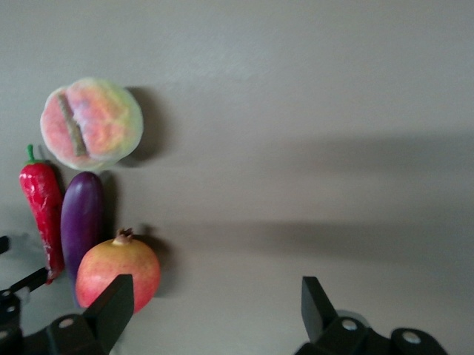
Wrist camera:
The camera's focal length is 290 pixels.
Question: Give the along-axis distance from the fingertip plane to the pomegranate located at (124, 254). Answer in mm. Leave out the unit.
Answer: 99

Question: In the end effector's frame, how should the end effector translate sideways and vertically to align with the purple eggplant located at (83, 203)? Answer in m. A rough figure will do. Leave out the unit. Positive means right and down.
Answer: -0.14, -0.02

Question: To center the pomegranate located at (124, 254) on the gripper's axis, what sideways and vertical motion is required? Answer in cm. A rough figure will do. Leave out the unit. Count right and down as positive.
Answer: -9, 2

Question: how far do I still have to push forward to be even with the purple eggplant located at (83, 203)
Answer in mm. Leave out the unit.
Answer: 115

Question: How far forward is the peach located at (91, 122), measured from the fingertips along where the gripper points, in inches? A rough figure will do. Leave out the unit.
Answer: 3

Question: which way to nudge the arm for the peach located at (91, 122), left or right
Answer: left

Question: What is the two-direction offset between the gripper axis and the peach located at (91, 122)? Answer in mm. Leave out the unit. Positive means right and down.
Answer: -101, -96

